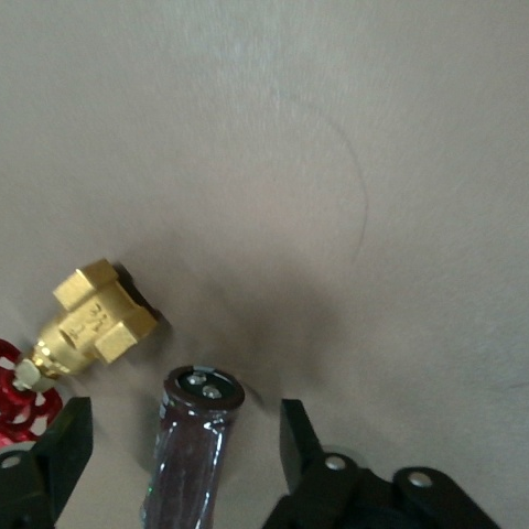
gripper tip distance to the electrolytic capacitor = 0.022 m
